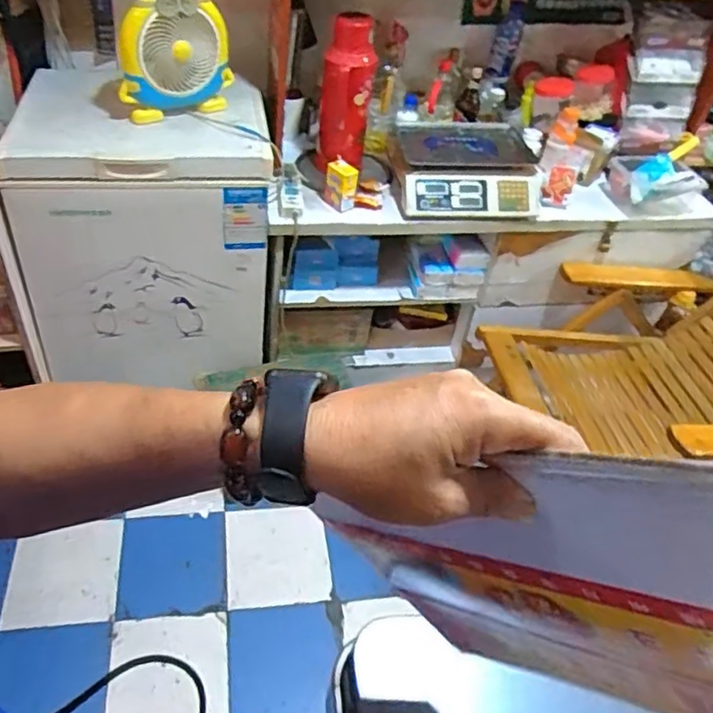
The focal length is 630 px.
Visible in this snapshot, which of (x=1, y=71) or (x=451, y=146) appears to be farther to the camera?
(x=451, y=146)

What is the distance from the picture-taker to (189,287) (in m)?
1.436

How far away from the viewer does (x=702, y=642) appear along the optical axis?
1.098 ft

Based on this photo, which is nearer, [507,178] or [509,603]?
[509,603]

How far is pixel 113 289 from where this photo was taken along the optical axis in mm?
1385

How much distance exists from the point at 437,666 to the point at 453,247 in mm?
1124

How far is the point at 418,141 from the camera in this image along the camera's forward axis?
162.2 centimetres

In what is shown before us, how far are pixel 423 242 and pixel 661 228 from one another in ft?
2.023

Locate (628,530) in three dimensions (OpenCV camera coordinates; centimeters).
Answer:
(11.7, 7.5, 29.6)

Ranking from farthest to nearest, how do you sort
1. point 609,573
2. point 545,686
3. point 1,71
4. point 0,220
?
point 1,71, point 0,220, point 545,686, point 609,573

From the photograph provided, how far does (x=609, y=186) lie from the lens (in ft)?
5.674

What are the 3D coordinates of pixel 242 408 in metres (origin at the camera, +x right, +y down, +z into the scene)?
(-0.053, 0.023, 0.288)

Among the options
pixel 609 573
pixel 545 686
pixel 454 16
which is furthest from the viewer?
pixel 454 16

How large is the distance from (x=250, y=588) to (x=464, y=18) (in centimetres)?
151.1

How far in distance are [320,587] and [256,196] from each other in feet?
2.952

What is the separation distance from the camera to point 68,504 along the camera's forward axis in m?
0.333

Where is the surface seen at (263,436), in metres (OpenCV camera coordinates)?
(-0.044, 0.036, 0.290)

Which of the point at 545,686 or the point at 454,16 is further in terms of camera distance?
the point at 454,16

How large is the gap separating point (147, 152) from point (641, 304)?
1.421m

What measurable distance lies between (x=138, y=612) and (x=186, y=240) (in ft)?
2.703

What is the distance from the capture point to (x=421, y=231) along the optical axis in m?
1.535

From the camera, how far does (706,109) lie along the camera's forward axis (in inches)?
66.13

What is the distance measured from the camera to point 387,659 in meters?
0.676
